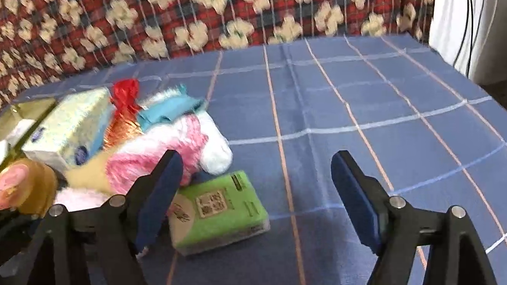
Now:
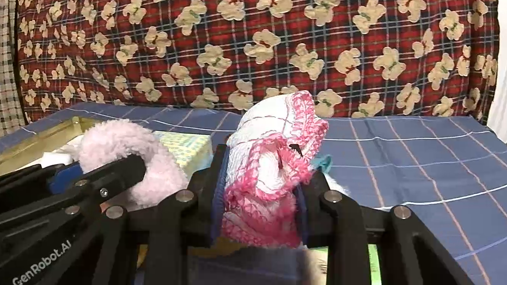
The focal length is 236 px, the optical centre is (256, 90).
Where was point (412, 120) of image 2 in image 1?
[336, 41]
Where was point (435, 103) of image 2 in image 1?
[363, 22]
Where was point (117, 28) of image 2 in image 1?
[36, 10]
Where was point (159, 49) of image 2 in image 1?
[73, 18]
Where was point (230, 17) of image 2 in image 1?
out of view
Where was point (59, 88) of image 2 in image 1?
[4, 84]
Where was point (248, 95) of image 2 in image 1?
[160, 40]
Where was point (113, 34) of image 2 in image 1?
[34, 17]
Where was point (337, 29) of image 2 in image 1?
out of view
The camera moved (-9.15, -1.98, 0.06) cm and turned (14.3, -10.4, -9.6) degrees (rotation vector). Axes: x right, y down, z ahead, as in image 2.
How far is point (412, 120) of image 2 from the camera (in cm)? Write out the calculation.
Match in image 1: (336, 41)
Lens distortion: too large to triangulate
Estimated depth ≈ 43.2 cm
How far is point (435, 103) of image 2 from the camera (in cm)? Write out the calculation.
Match in image 1: (363, 22)
Lens distortion: too large to triangulate
Estimated depth ≈ 43.6 cm
